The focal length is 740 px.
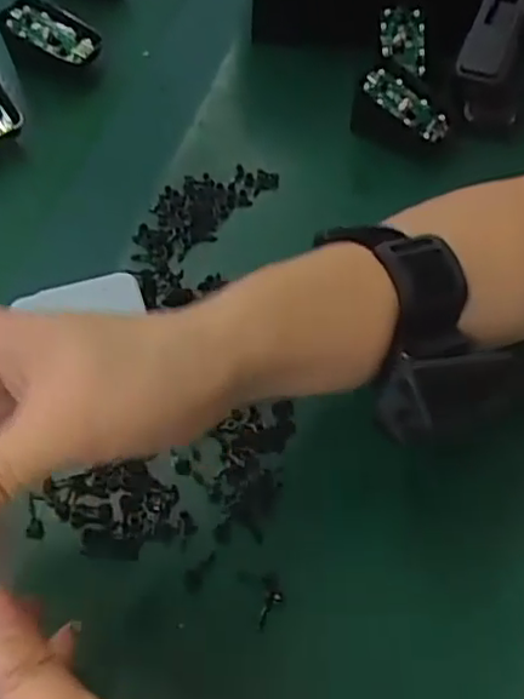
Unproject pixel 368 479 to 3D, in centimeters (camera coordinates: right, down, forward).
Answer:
(5.1, 6.2, 35.7)

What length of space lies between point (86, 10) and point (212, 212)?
211 millimetres

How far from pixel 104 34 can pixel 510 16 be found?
11.11 inches

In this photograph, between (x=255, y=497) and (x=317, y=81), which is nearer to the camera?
(x=255, y=497)

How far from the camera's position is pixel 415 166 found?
0.51 meters

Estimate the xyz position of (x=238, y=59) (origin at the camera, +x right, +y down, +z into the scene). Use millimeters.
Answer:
(-17, -207, 534)

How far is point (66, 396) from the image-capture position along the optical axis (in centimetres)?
22.9

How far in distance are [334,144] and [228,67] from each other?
0.10 m

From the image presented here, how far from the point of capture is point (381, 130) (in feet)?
1.63

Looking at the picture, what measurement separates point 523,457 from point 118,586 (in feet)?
0.66

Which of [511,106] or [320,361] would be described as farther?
[511,106]

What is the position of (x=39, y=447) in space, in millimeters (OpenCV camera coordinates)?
(-69, 31, 230)

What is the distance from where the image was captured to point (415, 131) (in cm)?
49.0

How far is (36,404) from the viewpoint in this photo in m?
0.23

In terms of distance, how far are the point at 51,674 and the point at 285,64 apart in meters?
0.46

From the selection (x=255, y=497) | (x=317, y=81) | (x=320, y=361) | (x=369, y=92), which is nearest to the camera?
(x=320, y=361)

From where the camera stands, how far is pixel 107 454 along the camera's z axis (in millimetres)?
242

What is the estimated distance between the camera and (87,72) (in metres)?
0.54

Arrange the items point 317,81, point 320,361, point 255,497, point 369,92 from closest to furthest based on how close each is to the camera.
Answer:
point 320,361, point 255,497, point 369,92, point 317,81

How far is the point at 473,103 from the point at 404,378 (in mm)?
283

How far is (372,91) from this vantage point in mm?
491

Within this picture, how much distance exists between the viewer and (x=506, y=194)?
339mm

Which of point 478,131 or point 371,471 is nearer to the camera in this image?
point 371,471
